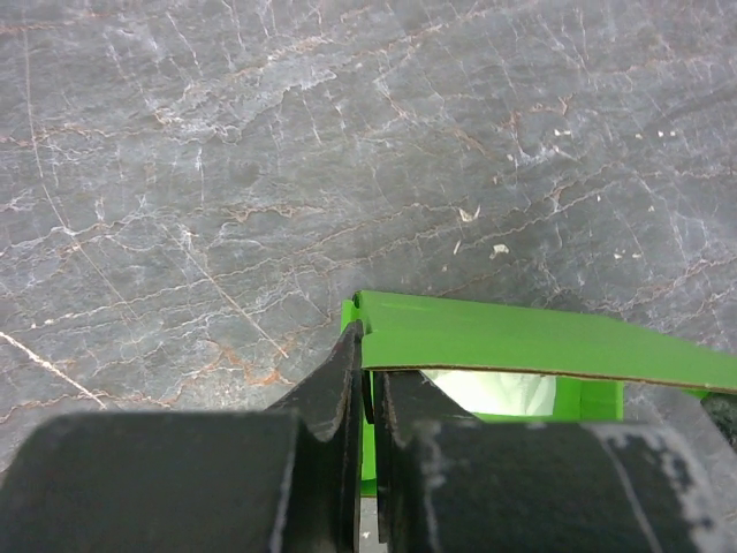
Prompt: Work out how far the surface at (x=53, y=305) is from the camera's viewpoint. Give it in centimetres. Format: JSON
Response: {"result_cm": 22}

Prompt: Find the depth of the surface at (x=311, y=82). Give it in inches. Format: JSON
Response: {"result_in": 10}

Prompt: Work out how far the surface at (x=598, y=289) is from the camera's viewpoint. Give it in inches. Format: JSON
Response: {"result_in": 9}

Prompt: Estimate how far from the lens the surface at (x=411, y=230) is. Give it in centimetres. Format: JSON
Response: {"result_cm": 23}

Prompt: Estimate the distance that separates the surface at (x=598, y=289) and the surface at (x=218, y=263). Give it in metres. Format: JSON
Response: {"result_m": 0.20}

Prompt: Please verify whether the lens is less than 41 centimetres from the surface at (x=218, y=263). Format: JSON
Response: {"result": true}

